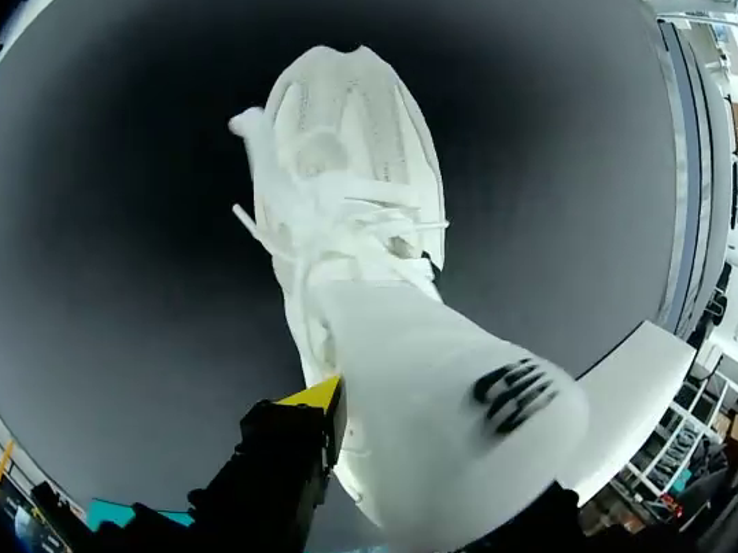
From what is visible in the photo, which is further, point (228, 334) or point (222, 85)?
point (228, 334)

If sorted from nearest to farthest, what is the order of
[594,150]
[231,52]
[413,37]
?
[231,52] → [413,37] → [594,150]

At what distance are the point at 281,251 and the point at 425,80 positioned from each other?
0.495 ft

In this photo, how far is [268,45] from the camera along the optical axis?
134 mm

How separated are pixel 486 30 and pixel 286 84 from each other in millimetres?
166

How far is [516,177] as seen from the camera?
0.671 ft

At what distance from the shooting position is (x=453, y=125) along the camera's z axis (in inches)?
7.07

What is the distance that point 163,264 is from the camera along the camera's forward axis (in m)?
0.17

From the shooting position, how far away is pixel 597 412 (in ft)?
0.89

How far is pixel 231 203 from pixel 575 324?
0.38m

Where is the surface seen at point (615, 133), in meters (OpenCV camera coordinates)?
(0.289, -0.168, 0.217)

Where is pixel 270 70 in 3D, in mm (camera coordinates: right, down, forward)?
(-64, -128, 141)

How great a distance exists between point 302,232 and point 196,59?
0.472 feet

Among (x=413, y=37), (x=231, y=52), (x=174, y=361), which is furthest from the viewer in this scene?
(x=174, y=361)

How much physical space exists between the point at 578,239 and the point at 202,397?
0.39 meters

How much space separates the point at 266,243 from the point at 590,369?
47.7 centimetres

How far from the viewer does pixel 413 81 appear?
0.535 feet

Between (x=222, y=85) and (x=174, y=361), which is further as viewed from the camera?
(x=174, y=361)

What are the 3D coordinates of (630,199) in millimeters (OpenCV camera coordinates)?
(341, -99, 253)

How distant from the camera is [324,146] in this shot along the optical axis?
0.16 metres

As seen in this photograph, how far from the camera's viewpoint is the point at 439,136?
180 mm

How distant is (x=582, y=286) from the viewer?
268 millimetres

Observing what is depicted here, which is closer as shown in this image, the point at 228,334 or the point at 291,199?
the point at 291,199
